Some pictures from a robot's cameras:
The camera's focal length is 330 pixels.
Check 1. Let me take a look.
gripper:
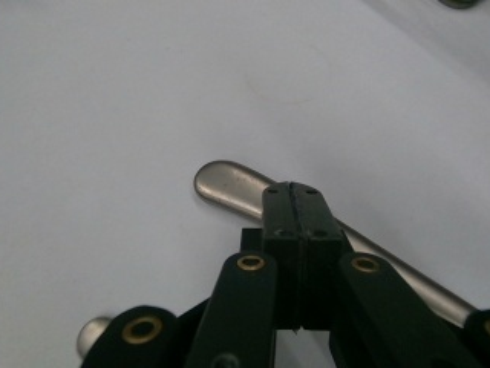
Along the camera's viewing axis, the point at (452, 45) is 5.8 inches out.
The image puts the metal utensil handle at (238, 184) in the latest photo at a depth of 4.3 inches.
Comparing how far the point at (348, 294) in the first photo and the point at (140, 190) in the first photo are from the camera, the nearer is the point at (348, 294) in the first photo.
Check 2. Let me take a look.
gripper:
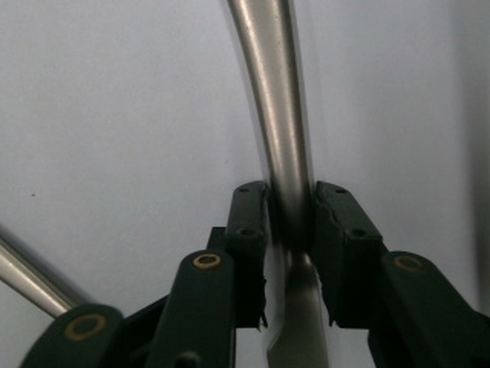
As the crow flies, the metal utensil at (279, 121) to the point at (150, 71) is 1.6 inches.
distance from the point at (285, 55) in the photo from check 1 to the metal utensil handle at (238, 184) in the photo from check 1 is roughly 3.0 inches
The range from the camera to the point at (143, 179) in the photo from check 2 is 4.0 inches.
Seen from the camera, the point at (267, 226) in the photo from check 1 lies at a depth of 3.0 inches.
